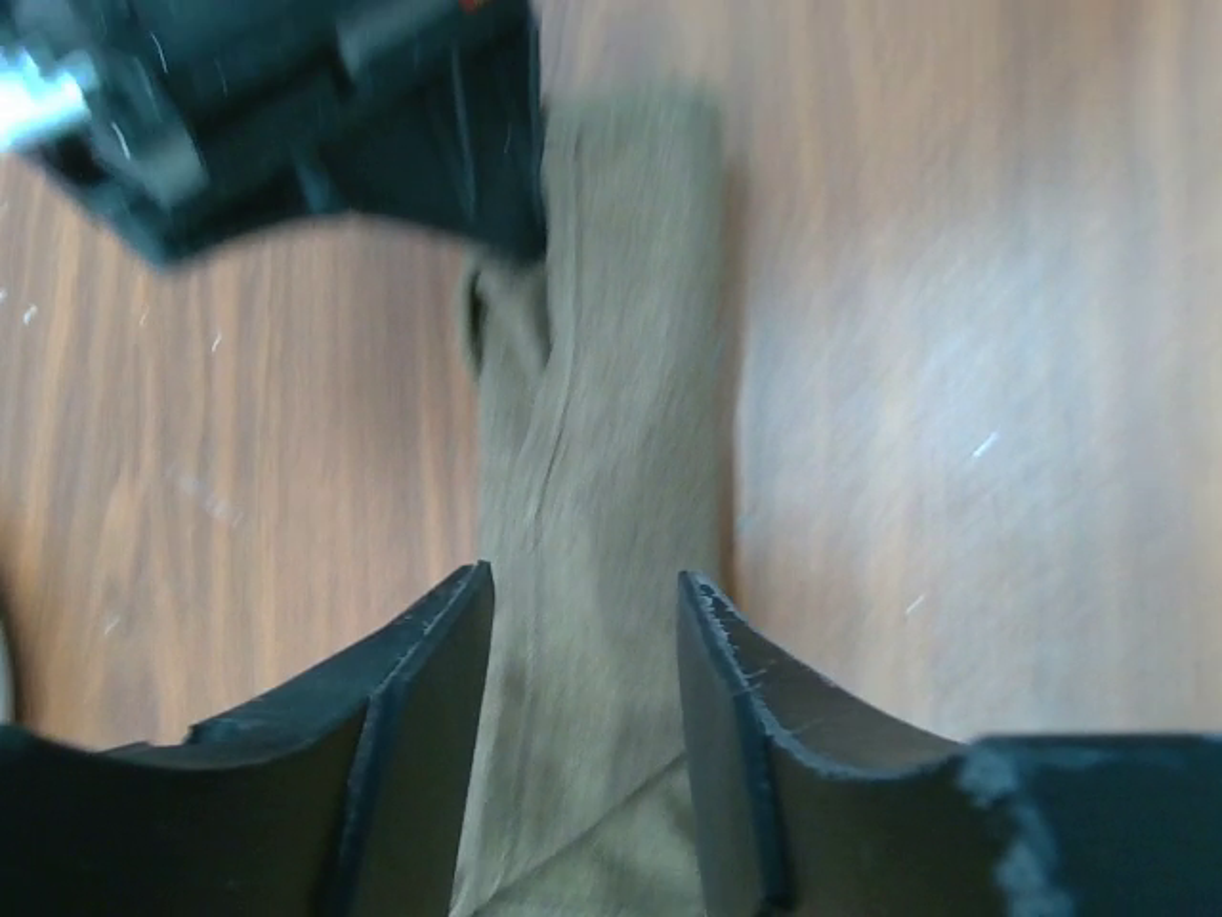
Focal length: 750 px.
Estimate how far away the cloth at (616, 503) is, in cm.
24.8
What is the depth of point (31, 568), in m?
0.300
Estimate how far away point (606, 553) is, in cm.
22.8
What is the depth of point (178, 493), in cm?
28.2
